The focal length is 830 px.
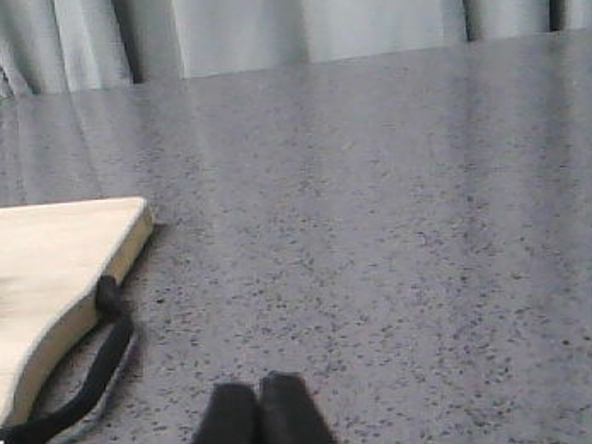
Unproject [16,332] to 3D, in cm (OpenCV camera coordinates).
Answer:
(-10.4, 4.1, 30.9)

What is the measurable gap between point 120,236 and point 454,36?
43.6 centimetres

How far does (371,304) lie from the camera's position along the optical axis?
33.1cm

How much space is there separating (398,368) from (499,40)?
0.49 meters

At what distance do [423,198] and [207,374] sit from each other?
0.17 m

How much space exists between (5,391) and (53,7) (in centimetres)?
54.9

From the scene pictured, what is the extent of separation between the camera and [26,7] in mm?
743

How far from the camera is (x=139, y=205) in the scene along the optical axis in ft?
1.36

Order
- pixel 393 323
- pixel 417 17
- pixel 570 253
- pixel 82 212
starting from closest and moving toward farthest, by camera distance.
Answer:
1. pixel 393 323
2. pixel 570 253
3. pixel 82 212
4. pixel 417 17

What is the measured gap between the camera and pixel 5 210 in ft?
1.41

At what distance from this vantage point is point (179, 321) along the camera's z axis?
33.9cm

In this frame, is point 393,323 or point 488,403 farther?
point 393,323

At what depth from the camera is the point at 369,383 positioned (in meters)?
0.28

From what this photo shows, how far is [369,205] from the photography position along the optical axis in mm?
424

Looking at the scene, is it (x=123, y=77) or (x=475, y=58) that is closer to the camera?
(x=475, y=58)

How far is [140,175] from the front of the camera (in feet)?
1.70

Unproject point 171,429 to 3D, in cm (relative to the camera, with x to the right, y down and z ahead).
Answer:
(-4.1, 6.8, 27.3)

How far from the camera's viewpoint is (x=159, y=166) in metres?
0.53

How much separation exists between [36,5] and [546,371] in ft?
2.00

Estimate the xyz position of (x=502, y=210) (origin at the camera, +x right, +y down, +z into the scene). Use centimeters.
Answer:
(9.7, -0.5, 39.7)

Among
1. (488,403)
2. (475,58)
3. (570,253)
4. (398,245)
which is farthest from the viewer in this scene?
(475,58)

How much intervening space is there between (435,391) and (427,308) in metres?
0.06

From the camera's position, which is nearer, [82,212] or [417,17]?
[82,212]
